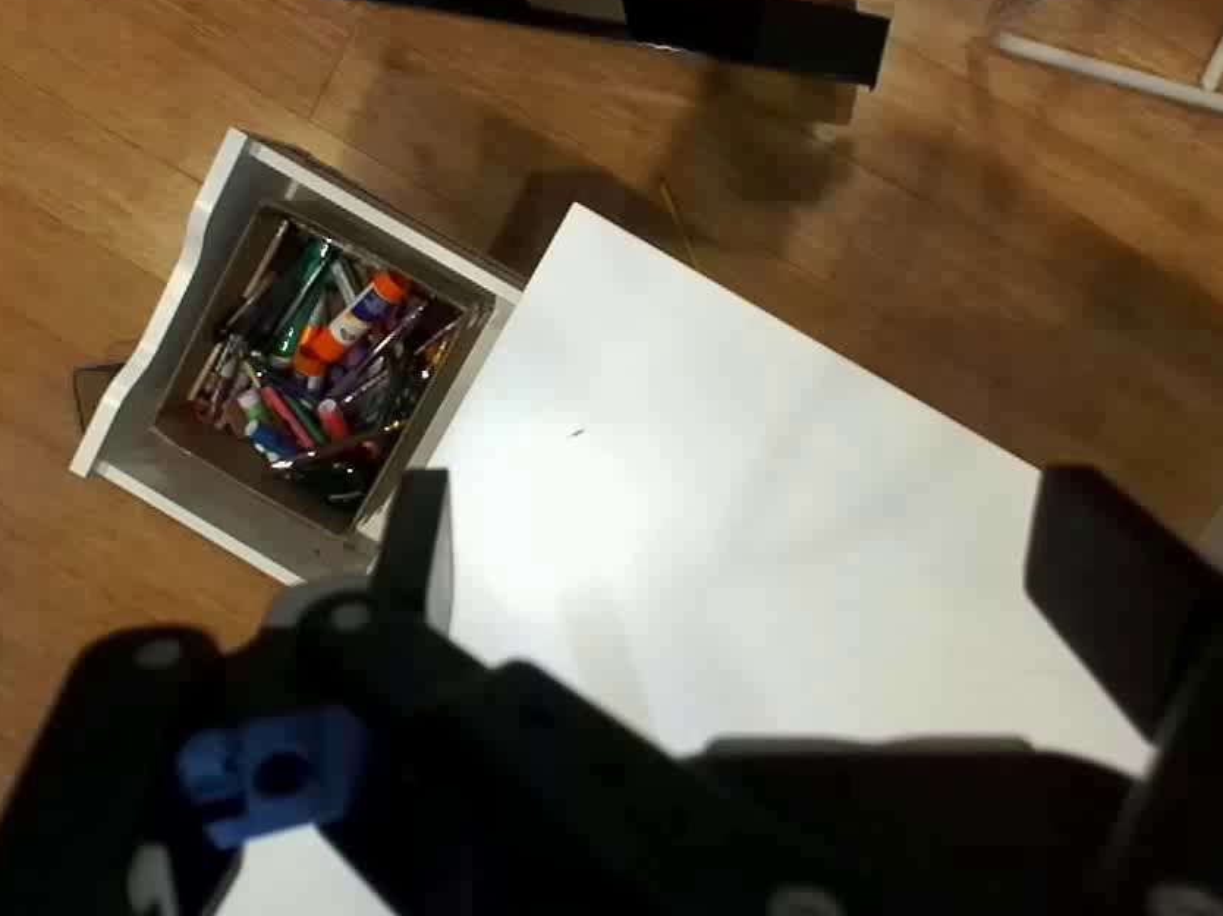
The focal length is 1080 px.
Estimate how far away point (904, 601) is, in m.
0.570
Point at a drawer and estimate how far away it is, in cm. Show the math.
Position in the image: (129, 452)
Endpoints: (206, 536), (379, 204)
Size in the image = √((379 − 206)² + (536 − 204)²) = 374 px
Actual size ≈ 32.3 cm
Distance = focal length × actual size ÷ size in the image = 1080 × 32.3 ÷ 374 = 93.3 cm
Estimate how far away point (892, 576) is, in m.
0.570
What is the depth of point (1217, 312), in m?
1.221
